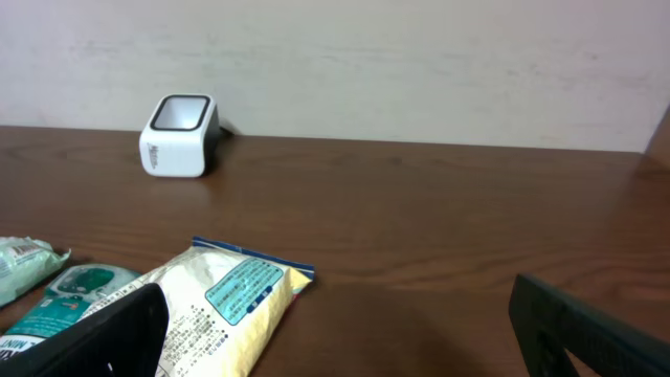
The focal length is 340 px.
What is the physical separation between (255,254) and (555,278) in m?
0.30

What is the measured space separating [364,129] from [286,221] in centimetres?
26.4

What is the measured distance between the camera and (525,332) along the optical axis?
0.289ft

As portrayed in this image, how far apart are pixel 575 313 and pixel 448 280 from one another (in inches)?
10.95

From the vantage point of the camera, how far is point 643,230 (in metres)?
0.41

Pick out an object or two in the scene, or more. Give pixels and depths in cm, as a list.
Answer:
- snack bag [226,304]: 25.2 cm
- bottle [63,298]: 24.9 cm
- scanner [180,136]: 44.5 cm

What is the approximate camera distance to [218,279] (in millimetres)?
259

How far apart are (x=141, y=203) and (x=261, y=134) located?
0.24m

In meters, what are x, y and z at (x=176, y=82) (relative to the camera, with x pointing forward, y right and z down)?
(0.561, -0.258, -0.174)

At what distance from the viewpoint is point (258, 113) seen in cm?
58.5

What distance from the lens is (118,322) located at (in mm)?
74

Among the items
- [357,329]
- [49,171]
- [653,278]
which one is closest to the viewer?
[357,329]

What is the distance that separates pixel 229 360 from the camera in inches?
9.15

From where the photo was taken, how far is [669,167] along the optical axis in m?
0.56

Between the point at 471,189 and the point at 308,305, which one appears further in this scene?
the point at 471,189

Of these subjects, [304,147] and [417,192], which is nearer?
[417,192]

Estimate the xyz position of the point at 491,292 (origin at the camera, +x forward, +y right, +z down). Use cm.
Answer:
(32.0, 15.1, 10.0)

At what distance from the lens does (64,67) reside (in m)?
0.55
